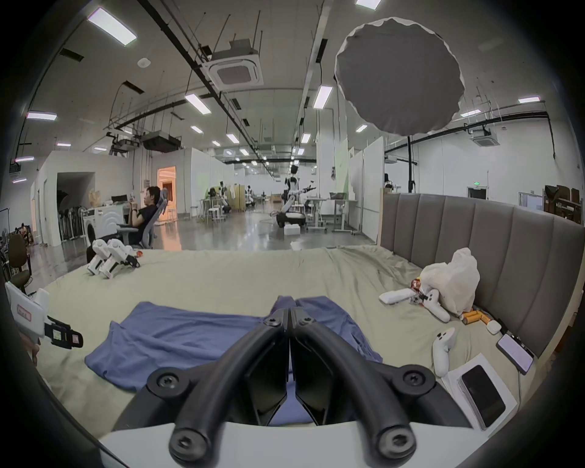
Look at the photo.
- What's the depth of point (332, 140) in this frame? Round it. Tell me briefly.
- Somewhere near 5.4 m.
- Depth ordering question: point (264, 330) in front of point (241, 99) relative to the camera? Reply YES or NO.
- YES.
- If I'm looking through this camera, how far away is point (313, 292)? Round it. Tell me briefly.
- Approximately 0.6 m.
